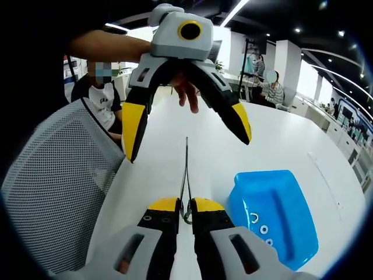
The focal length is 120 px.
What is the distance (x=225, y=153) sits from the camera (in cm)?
27.8

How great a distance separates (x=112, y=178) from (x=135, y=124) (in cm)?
19.1

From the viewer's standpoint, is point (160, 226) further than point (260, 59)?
No

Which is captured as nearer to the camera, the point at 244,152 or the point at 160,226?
the point at 160,226

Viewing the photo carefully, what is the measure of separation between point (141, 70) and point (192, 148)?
206 millimetres

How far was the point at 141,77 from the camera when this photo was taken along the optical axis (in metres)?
0.110

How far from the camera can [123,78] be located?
257.0cm

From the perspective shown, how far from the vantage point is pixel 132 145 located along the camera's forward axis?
0.098 metres

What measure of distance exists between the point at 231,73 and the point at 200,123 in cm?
409.8

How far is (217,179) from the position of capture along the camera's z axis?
21.7 cm

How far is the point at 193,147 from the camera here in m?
0.290

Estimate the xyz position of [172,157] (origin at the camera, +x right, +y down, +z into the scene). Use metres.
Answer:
(-0.031, 0.031, 0.259)

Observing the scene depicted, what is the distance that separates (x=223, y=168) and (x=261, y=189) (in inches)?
3.54

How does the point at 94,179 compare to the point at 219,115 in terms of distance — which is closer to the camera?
the point at 219,115

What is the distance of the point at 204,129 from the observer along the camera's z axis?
359 millimetres

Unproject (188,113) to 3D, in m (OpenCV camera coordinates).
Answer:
(0.004, -0.108, 0.447)

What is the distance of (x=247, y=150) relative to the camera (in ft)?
0.951
